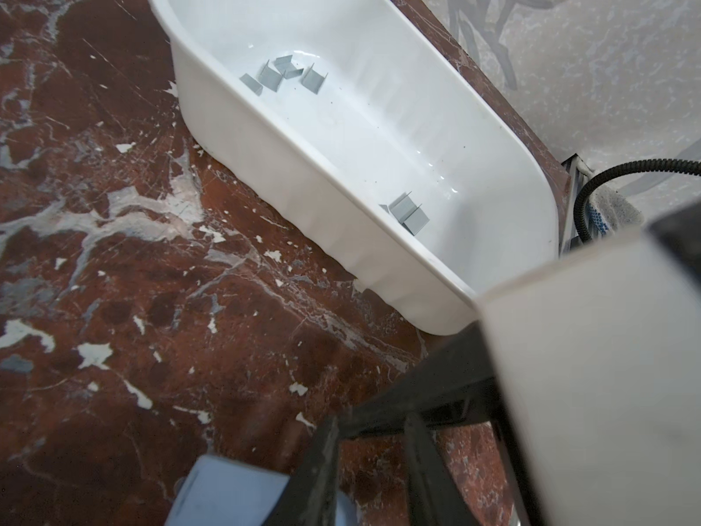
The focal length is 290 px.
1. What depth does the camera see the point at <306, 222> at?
162 millimetres.
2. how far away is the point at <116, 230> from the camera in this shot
141 millimetres.
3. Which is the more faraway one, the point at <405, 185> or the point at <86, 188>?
The point at <405, 185>.
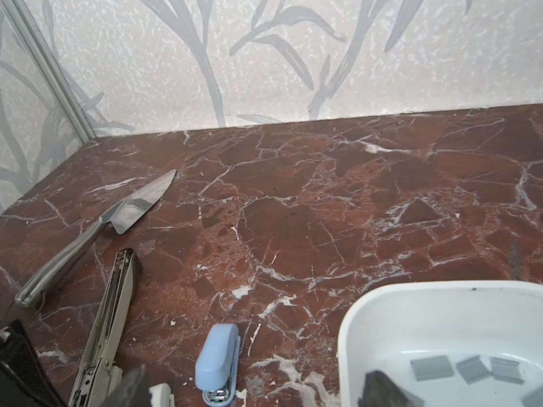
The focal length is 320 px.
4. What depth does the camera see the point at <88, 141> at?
783 millimetres.
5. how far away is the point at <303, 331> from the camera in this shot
306 millimetres.
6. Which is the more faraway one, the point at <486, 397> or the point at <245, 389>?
The point at <245, 389>.
